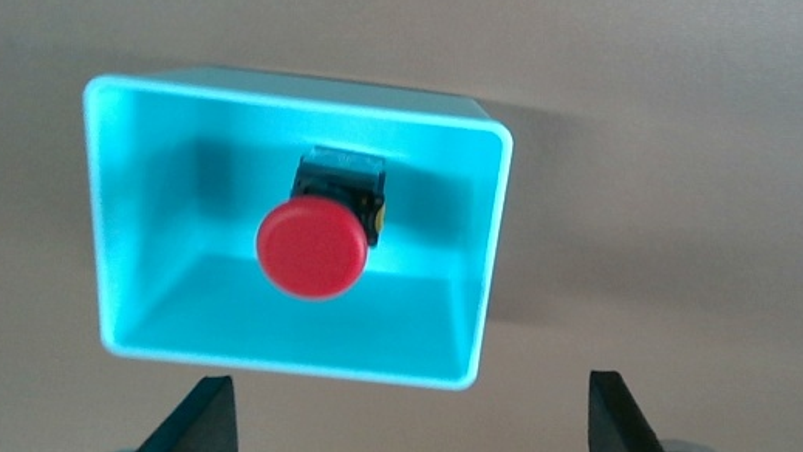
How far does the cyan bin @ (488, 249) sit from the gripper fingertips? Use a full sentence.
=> The straight-line distance between the gripper tips and the cyan bin @ (488, 249) is 6.5 cm.
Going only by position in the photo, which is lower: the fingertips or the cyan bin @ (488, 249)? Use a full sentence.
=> The fingertips are lower in the photo.
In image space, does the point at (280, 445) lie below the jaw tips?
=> Yes.
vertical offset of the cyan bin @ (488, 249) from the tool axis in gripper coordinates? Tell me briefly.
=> Move 2.6 cm up.
